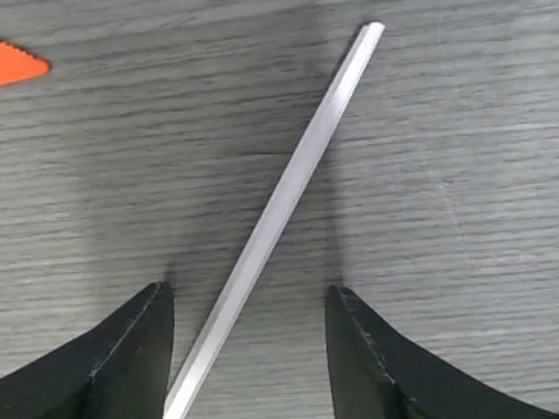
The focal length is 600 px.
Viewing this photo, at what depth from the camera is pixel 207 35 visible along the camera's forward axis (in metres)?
0.131

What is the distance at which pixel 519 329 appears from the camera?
153 millimetres

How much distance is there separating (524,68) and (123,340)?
0.100 meters

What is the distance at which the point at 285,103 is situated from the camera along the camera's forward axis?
13.5cm

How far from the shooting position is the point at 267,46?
0.131 metres

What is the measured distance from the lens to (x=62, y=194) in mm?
143

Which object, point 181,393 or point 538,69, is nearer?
point 538,69

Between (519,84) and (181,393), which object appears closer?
(519,84)

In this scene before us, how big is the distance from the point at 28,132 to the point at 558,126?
0.396 ft

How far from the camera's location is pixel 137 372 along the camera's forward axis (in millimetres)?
101

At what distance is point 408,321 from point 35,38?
0.365 ft

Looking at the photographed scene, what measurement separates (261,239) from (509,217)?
59 millimetres

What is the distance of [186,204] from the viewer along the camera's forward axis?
14.3 cm

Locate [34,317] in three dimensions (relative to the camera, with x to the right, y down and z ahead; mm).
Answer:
(-64, 28, 154)

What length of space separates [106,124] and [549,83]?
0.325 ft

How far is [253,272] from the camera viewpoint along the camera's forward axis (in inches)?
5.85

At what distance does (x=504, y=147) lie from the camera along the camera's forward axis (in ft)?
0.451

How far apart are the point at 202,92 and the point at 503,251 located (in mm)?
81

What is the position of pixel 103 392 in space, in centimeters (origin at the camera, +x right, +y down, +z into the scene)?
(-2.4, 2.5, 8.1)

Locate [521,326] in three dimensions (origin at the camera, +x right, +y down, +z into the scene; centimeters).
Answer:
(6.1, 3.0, 15.2)
